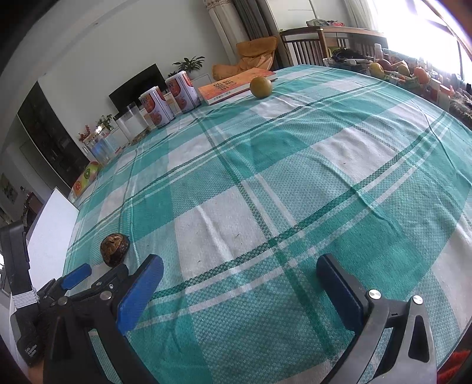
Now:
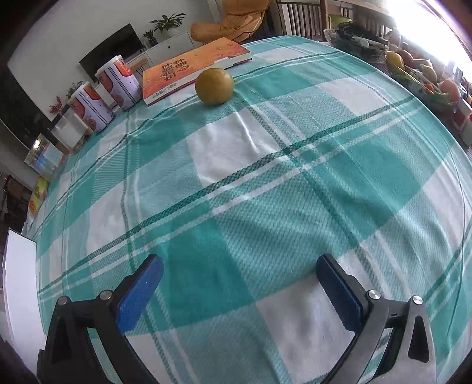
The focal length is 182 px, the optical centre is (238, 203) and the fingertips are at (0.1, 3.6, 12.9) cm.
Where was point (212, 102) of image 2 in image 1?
[261, 94]
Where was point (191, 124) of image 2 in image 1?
[250, 105]
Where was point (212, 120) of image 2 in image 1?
[264, 101]
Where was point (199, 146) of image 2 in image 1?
[260, 109]
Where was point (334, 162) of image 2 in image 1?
[332, 105]
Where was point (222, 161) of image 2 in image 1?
[276, 111]
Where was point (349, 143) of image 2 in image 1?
[340, 100]
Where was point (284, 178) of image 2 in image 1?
[309, 112]
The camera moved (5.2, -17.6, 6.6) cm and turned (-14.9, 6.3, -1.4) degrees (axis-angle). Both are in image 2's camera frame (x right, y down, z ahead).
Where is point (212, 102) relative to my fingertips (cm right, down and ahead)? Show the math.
In image 1: (261, 94)
Lens distortion: too large to triangulate
Estimated depth ≈ 19.3 cm
Right of the camera ≈ -3.2 cm
Down from the camera ≈ -12.1 cm
Offset = (right, down, depth) − fingertips = (-3.2, -12.1, 19.3) − (0.1, 3.6, 12.9) = (-3.3, -15.7, 6.4) cm
If I closed now, would that point be between the fingertips? no
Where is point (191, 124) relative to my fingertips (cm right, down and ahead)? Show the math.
In image 1: (250, 105)
Lens distortion: too large to triangulate
Estimated depth ≈ 19.7 cm
Right of the camera ≈ -5.6 cm
Down from the camera ≈ -9.4 cm
Offset = (right, down, depth) − fingertips = (-5.6, -9.4, 19.7) − (0.1, 3.6, 12.9) = (-5.7, -13.0, 6.8) cm
If I closed now, would that point be between the fingertips? no
